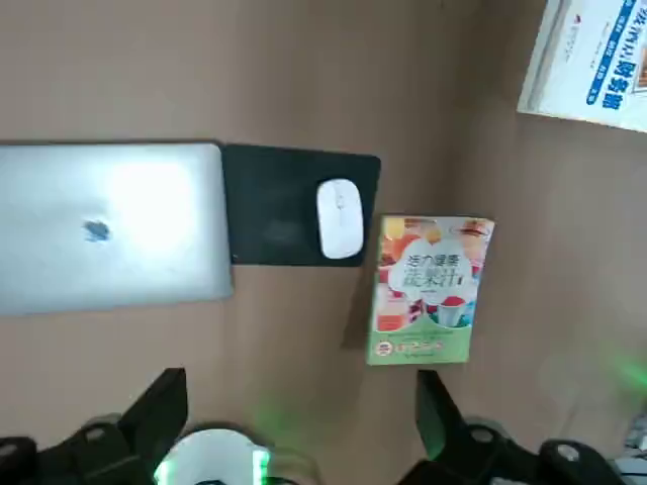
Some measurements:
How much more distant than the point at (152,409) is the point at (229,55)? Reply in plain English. 329 mm.
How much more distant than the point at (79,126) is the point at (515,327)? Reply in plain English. 262 mm.
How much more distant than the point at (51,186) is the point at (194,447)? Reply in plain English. 167 mm.
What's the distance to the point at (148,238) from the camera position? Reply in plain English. It's 491 mm away.
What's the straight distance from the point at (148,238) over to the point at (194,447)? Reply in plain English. It comes to 347 mm.
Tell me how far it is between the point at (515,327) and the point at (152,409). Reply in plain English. Estimated: 713 mm.
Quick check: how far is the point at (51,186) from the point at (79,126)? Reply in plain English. Estimated: 76 mm.
